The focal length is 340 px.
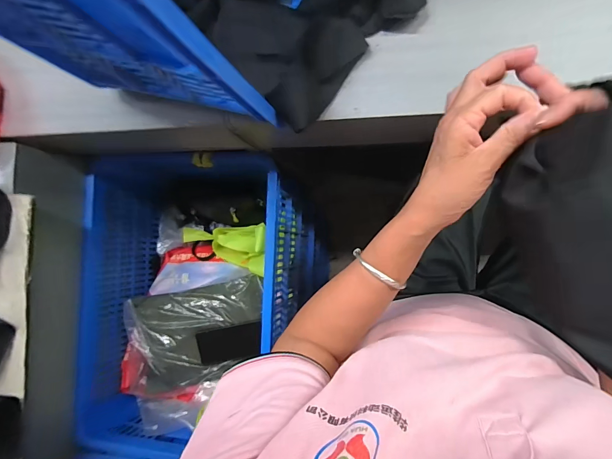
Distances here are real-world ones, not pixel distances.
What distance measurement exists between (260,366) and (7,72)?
2.275ft

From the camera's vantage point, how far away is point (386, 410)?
0.217 m

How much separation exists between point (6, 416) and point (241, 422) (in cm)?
54.1

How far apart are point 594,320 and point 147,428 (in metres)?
0.873

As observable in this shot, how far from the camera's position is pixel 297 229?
2.704 ft

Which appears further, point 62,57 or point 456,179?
point 62,57

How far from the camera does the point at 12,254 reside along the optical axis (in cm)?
59.7

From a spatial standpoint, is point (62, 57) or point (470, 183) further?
point (62, 57)

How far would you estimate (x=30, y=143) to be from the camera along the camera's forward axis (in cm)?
63.8

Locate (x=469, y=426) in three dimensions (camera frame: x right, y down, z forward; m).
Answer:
(0.115, 0.139, 0.220)

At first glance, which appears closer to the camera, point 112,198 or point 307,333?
point 307,333

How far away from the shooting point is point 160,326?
0.775 meters

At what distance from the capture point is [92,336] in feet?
2.453

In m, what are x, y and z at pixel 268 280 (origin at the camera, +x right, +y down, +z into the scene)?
(-0.066, 0.097, 0.632)

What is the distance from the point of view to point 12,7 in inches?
14.10

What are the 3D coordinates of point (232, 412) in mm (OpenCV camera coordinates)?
(-57, 148, 272)

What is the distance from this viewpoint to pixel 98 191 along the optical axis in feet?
2.472

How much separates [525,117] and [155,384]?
35.17 inches

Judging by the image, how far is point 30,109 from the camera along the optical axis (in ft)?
2.060

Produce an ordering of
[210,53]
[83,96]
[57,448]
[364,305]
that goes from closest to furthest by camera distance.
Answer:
[210,53]
[364,305]
[83,96]
[57,448]

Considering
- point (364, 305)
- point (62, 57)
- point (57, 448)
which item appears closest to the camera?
point (364, 305)

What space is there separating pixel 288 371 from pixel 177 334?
1.812 ft

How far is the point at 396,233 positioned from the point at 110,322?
73.1 cm
